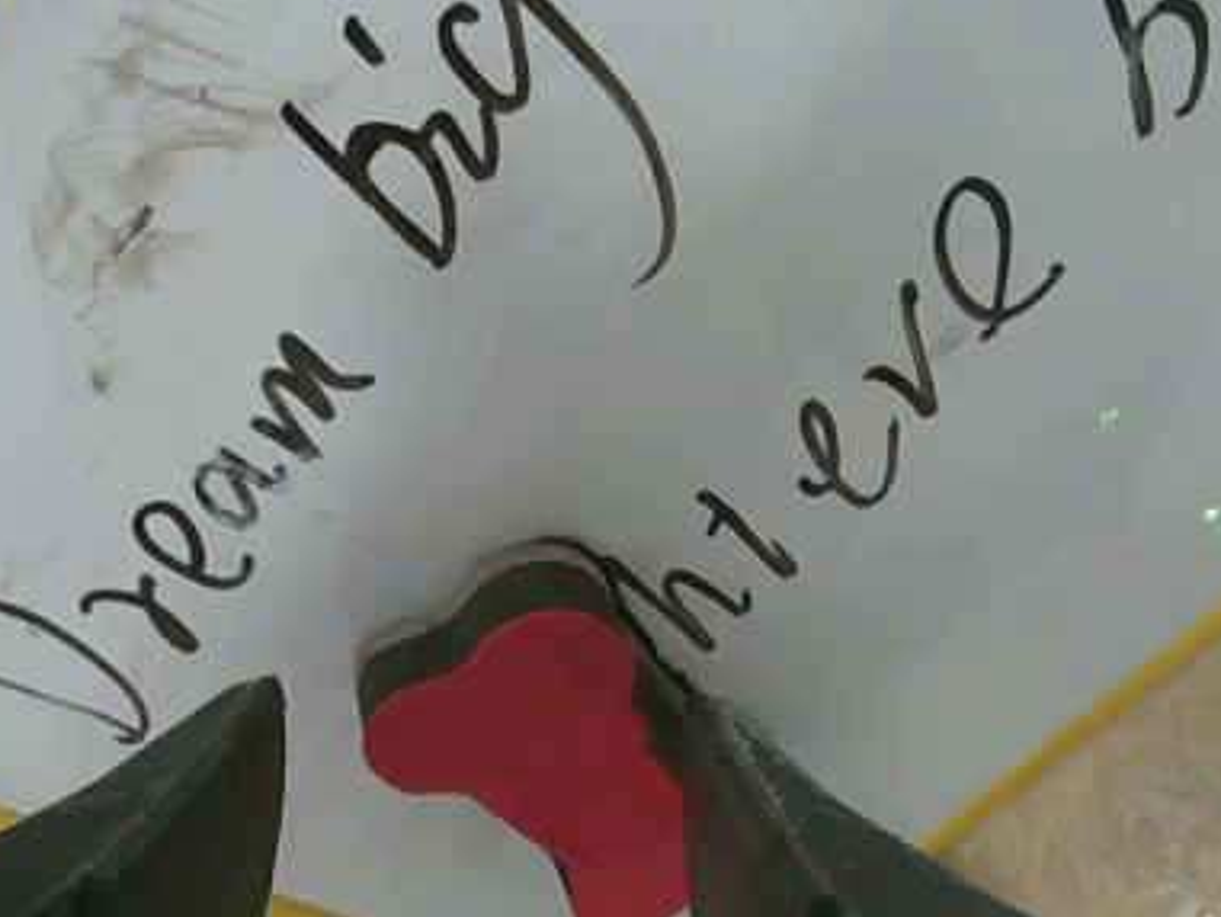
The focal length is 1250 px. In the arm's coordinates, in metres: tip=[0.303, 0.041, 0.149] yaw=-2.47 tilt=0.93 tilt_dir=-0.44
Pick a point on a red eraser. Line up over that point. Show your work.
Red eraser: pixel (504, 700)
Where the gripper would land: (536, 708)
Offset right in the image ~ -0.004 m
Offset up in the image ~ 0.000 m
Image right, in the arm's axes = (cos(yaw), sin(yaw)) = (cos(-2.47), sin(-2.47)) = (-0.783, -0.622)
Image up, in the arm's axes = (-sin(yaw), cos(yaw)) = (0.622, -0.783)
Move = offset right * image right + offset up * image up = -0.004 * (-0.783, -0.622) + 0.000 * (0.622, -0.783) = (0.003, 0.002) m
Goal = tip + move = (0.303, 0.041) + (0.003, 0.002) = (0.306, 0.043) m
Length of the move = sqrt(0.003**2 + 0.002**2) = 0.004 m
Lined up before the move (within 0.02 m)? 0.004 < 0.02, so yes
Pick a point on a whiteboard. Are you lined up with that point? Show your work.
Whiteboard: pixel (930, 197)
Where the gripper would land: (536, 708)
Offset right in the image ~ 0.044 m
Offset up in the image ~ 0.063 m
Image right, in the arm's axes = (cos(yaw), sin(yaw)) = (cos(-2.47), sin(-2.47)) = (-0.783, -0.622)
Image up, in the arm's axes = (-sin(yaw), cos(yaw)) = (0.622, -0.783)
Move = offset right * image right + offset up * image up = 0.044 * (-0.783, -0.622) + 0.063 * (0.622, -0.783) = (0.005, -0.077) m
Goal = tip + move = (0.303, 0.041) + (0.005, -0.077) = (0.308, -0.036) m
Length of the move = sqrt(0.005**2 + (-0.077)**2) = 0.077 m
Lined up (within 0.02 m)? 0.077 >= 0.02, so no
